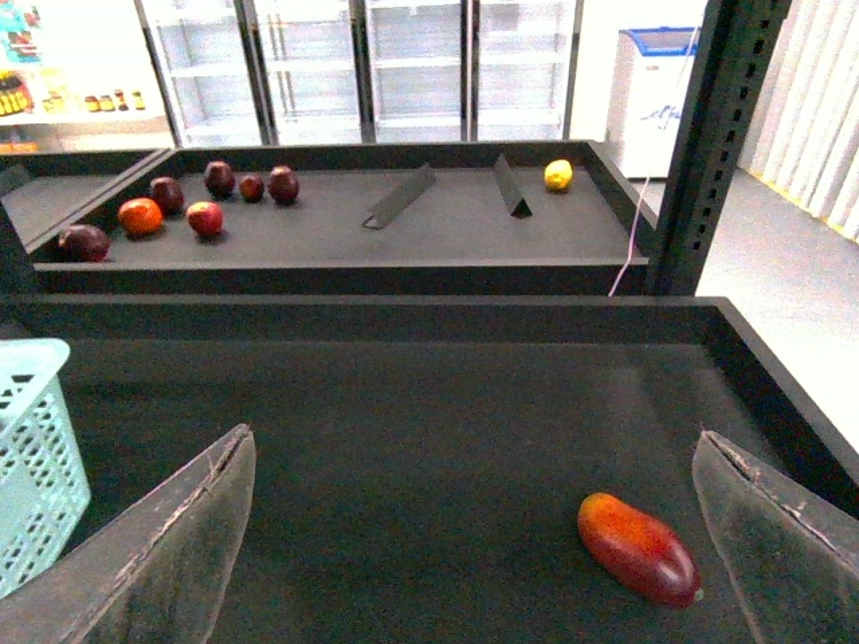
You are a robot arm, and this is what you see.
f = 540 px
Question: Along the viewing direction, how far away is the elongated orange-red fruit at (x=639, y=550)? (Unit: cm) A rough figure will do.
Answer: 47cm

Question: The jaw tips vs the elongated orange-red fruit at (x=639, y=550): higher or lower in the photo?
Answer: Higher

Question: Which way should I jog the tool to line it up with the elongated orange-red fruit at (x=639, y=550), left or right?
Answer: Right

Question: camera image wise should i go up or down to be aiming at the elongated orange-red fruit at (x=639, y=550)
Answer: Down

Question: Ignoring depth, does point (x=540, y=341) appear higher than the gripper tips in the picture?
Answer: Yes

